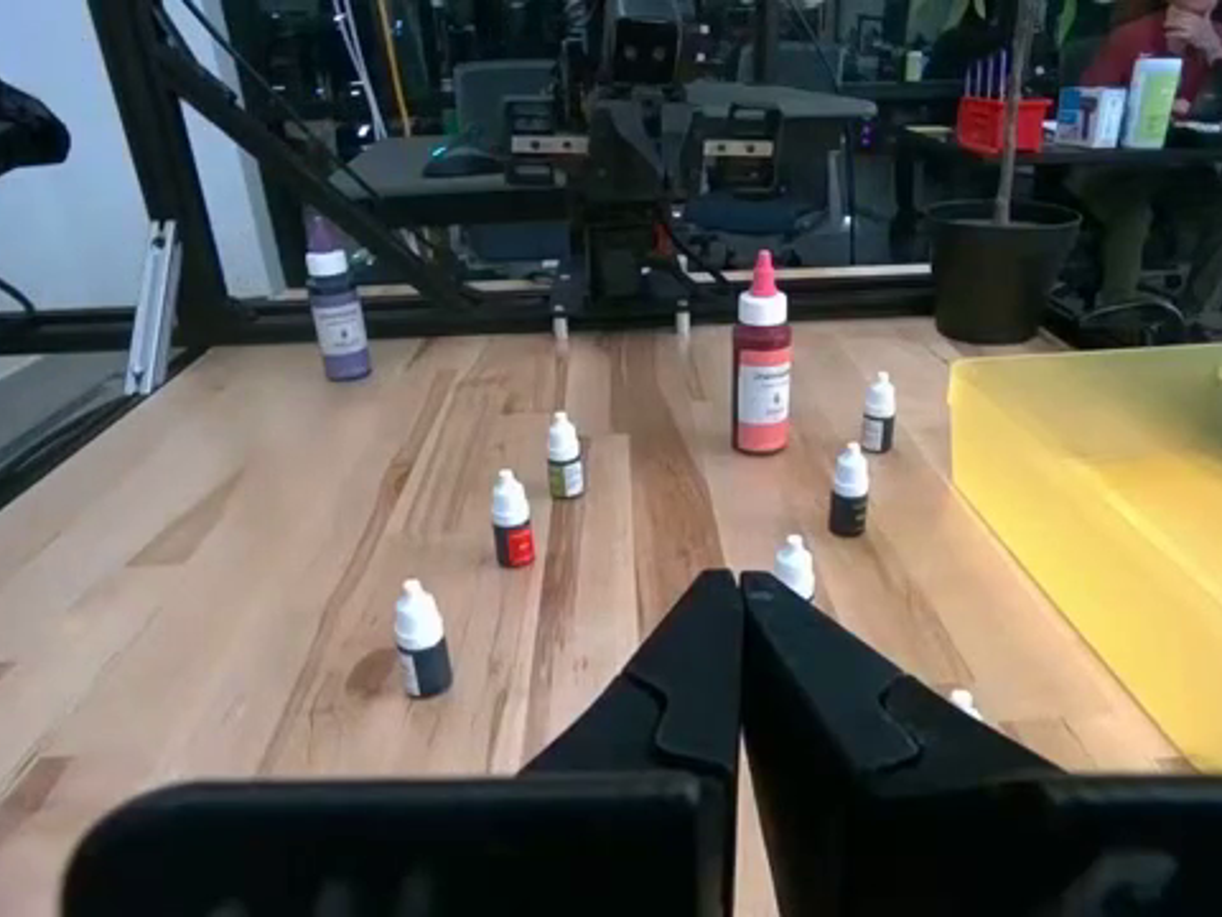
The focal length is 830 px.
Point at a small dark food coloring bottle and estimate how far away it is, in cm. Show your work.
Location: (512, 518)
Opposite edges: (505, 469), (517, 565)
Span in the image = √((517 − 505)² + (565 − 469)²) = 97 px
Actual span ≈ 4.8 cm
Depth = focal length × actual span / span in the image = 830 × 4.8 / 97 = 41.1 cm
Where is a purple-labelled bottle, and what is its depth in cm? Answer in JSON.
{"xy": [337, 309], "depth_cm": 61.9}
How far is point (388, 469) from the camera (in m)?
0.506
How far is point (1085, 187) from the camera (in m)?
2.388
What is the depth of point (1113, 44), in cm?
228.9
